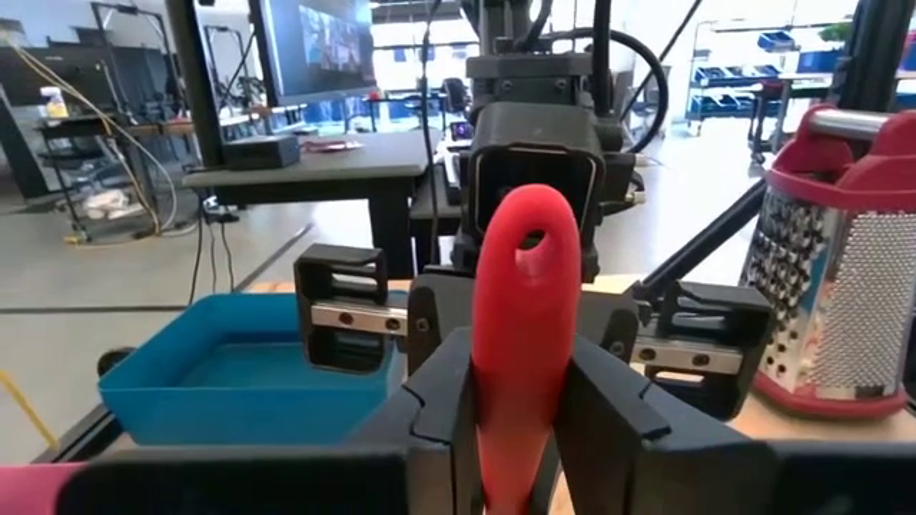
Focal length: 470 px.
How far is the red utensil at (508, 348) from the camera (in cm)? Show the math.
True size ~ 1.7 cm
Edges: (472, 344), (569, 356)
Apparent size = sqrt((569 - 472)**2 + (356 - 344)**2) = 98 px
Depth = focal length * true size / apparent size = 470 * 1.7 / 98 = 8.2 cm
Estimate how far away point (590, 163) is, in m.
0.166
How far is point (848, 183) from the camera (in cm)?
34.1
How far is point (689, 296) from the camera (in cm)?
16.8
